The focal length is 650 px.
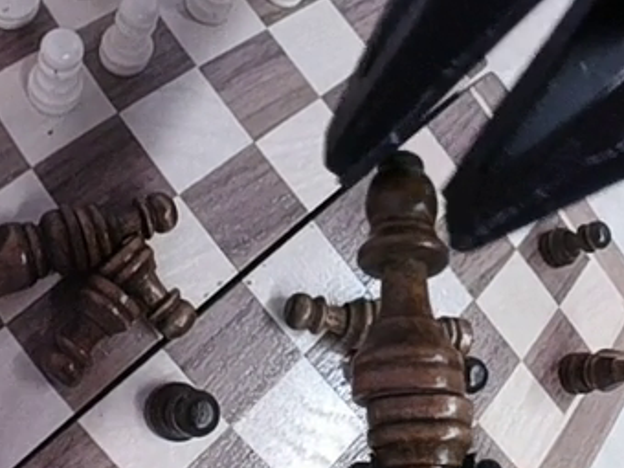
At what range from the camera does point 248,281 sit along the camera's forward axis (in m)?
0.186

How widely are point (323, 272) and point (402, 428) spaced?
0.113m

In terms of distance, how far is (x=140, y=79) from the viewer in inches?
7.38

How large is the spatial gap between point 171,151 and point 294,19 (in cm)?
6.8

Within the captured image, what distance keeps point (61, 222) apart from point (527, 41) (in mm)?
252

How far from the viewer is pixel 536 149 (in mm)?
84

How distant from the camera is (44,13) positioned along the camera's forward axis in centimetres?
17.8

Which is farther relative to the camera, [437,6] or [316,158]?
[316,158]

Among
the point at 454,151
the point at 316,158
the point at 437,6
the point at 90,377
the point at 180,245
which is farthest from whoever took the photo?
the point at 454,151

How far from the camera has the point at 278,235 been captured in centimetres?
19.5

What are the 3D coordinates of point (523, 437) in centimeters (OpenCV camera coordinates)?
(7.3, 7.4, 21.5)

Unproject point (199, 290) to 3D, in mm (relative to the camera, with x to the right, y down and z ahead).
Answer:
(-32, 16, 179)

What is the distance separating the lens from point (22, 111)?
169 mm

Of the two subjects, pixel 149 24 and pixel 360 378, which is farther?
pixel 149 24

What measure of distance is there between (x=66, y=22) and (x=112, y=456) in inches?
4.86

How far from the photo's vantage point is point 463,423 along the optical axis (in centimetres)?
8.7

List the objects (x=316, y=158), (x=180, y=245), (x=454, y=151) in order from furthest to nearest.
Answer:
1. (x=454, y=151)
2. (x=316, y=158)
3. (x=180, y=245)

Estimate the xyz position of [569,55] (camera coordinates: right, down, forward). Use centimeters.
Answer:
(3.8, -2.6, 8.8)

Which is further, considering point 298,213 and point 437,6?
point 298,213

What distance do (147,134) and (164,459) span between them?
3.56 inches

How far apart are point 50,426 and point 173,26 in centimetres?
12.4

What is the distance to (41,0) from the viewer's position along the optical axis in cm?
17.9

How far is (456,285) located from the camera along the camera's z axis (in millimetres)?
219
